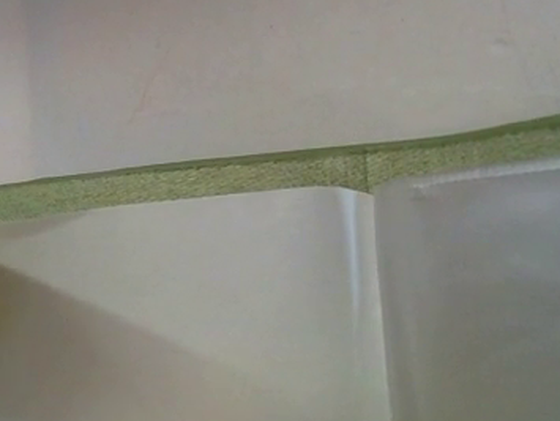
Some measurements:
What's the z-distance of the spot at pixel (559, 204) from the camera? 7.5 cm.
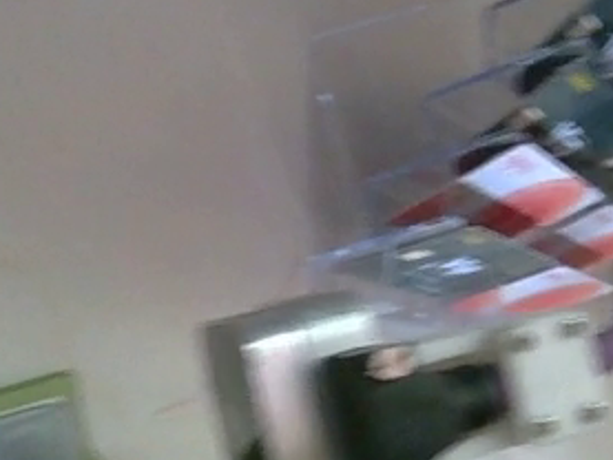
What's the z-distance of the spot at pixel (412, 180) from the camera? 28.6 cm.
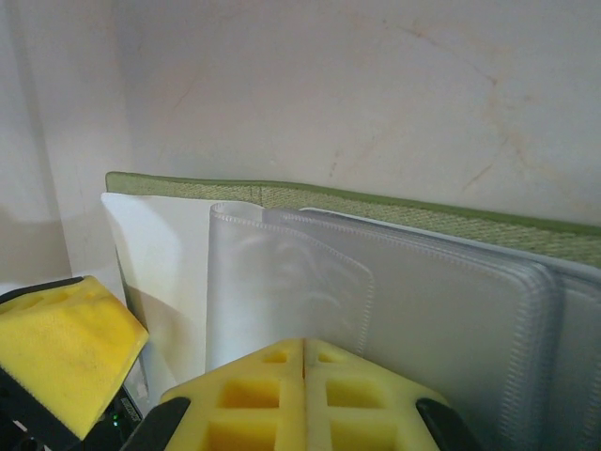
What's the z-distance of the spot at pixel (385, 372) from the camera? 7.3 cm.
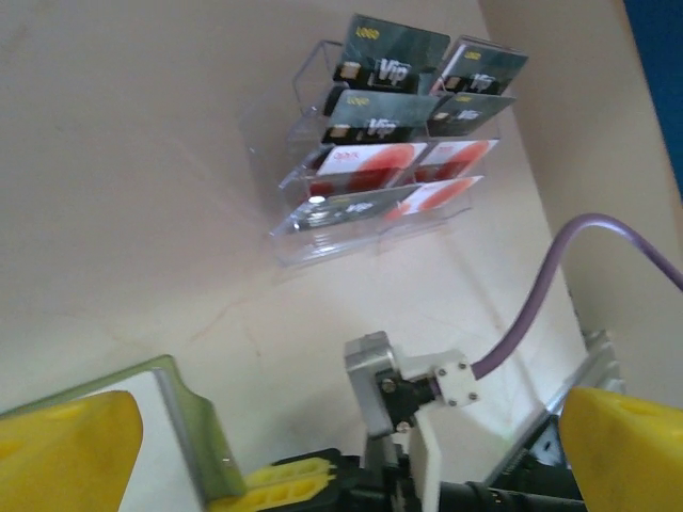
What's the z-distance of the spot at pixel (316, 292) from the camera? 29.9 cm.
